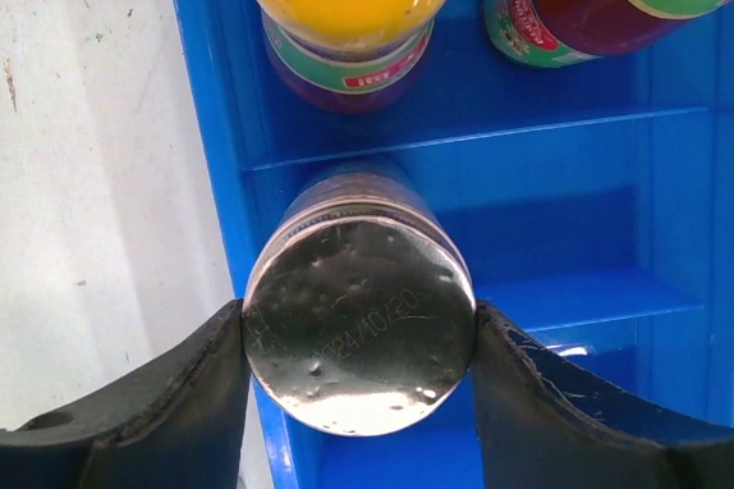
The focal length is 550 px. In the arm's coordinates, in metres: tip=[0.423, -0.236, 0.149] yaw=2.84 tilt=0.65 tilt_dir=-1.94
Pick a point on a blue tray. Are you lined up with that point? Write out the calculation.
Blue tray: pixel (590, 168)
Spot straight below the gripper: (362, 313)
Offset right in the image ~ 0.119 m
Offset up in the image ~ 0.026 m
Image right, in the arm's axes = (cos(yaw), sin(yaw)) = (cos(2.84), sin(2.84)) = (-0.955, 0.297)
Image up, in the arm's axes = (-sin(yaw), cos(yaw)) = (-0.297, -0.955)
Move = offset right * image right + offset up * image up = 0.119 * (-0.955, 0.297) + 0.026 * (-0.297, -0.955) = (-0.121, 0.011) m
Target = tip + move = (0.423, -0.236) + (-0.121, 0.011) = (0.302, -0.225) m
Length of the move = sqrt((-0.121)**2 + 0.011**2) = 0.121 m
Lined up (within 0.02 m)? 0.121 >= 0.02, so no
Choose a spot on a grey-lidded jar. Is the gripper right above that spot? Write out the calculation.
Grey-lidded jar: pixel (359, 300)
Spot straight below the gripper: (362, 313)
Offset right in the image ~ -0.001 m
Offset up in the image ~ 0.010 m
Image right, in the arm's axes = (cos(yaw), sin(yaw)) = (cos(2.84), sin(2.84)) = (-0.955, 0.297)
Image up, in the arm's axes = (-sin(yaw), cos(yaw)) = (-0.297, -0.955)
Move = offset right * image right + offset up * image up = -0.001 * (-0.955, 0.297) + 0.010 * (-0.297, -0.955) = (-0.002, -0.010) m
Target = tip + move = (0.423, -0.236) + (-0.002, -0.010) = (0.421, -0.246) m
Length of the move = sqrt((-0.002)**2 + (-0.010)**2) = 0.010 m
Lined up (within 0.02 m)? 0.010 < 0.02, so yes
